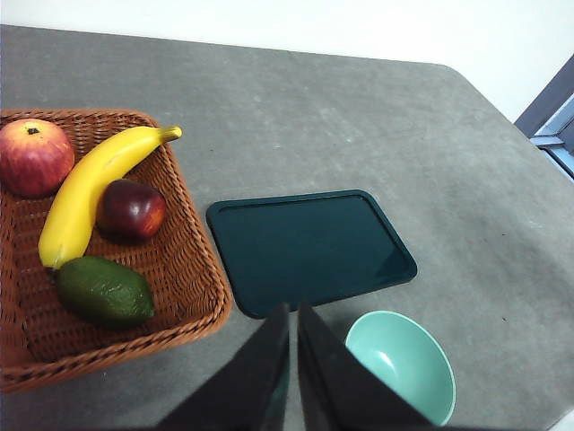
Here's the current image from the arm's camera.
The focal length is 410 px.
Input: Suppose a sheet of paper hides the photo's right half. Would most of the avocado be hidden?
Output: No.
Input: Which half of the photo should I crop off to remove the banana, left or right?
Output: Left.
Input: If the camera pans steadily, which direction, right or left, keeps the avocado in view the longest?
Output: Left.
